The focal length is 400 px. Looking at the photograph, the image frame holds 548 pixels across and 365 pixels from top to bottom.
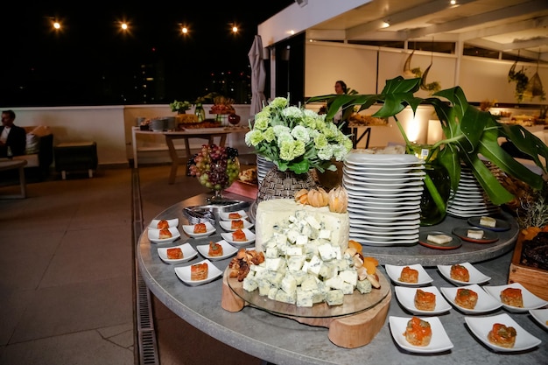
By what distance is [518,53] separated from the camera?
10734 mm

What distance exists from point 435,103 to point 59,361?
2.33 metres

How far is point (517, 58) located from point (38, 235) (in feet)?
39.3

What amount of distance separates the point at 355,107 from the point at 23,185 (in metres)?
5.48

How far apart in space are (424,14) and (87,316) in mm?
6059

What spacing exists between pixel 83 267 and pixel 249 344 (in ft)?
9.36

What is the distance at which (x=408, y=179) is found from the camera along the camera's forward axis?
145 cm

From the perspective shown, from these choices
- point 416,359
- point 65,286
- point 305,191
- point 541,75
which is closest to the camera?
point 416,359

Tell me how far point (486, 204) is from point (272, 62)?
759 centimetres

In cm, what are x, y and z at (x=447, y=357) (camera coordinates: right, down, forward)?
(42, 42, 96)

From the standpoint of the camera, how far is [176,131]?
613 centimetres

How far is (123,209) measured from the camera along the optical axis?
5070mm

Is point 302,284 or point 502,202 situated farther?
point 502,202

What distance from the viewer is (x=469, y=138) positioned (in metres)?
1.45

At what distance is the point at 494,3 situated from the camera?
6.07m

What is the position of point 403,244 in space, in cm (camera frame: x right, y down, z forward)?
(50, 24, 153)

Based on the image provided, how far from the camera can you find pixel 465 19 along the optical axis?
23.7ft

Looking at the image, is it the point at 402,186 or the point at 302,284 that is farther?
the point at 402,186

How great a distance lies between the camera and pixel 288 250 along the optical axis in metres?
1.09

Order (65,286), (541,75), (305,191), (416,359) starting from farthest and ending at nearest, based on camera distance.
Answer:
(541,75)
(65,286)
(305,191)
(416,359)

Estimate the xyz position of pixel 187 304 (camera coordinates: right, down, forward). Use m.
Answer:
(-0.26, 0.37, 1.19)

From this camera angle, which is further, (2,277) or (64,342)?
(2,277)

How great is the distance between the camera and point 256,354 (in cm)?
100
